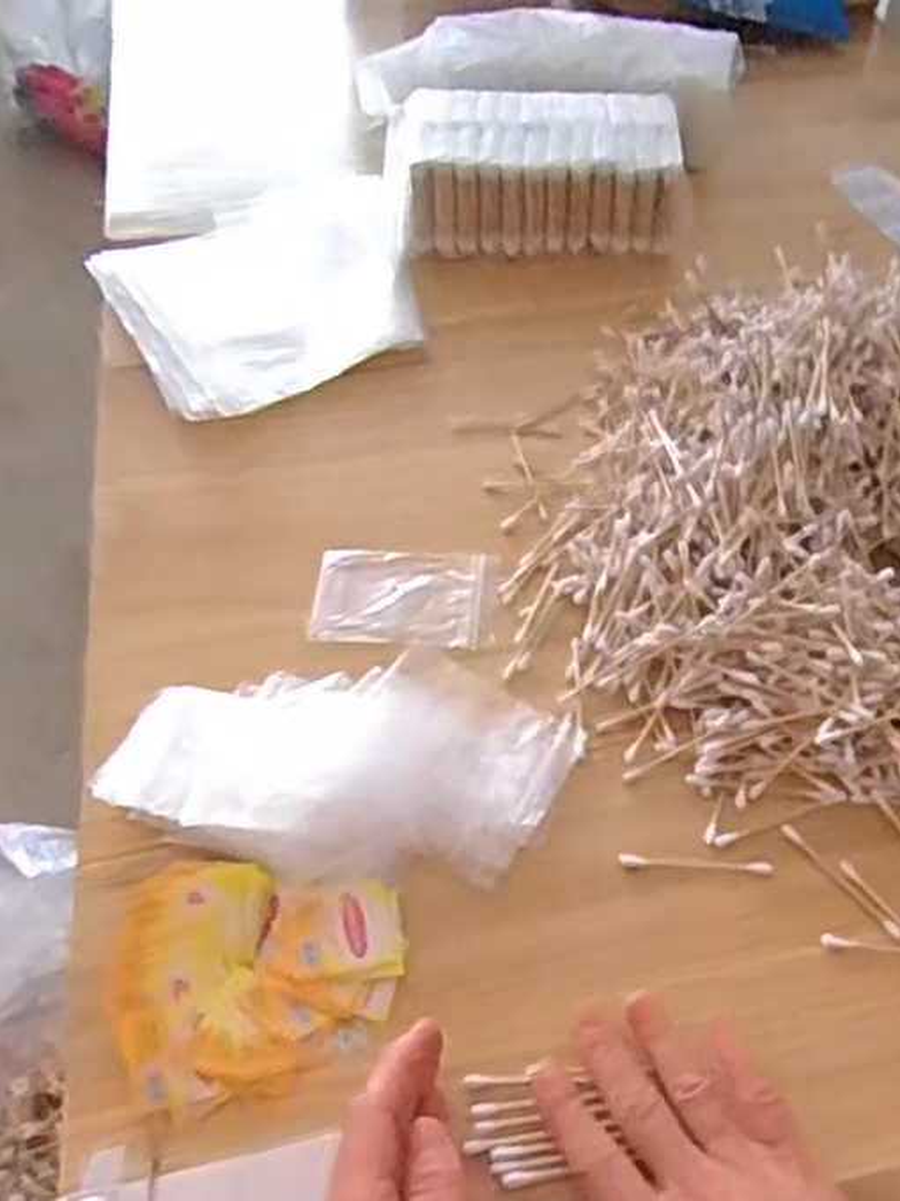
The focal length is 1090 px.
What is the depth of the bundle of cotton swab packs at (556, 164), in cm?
78.8
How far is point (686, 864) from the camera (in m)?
0.497
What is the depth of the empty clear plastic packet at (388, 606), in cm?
58.6
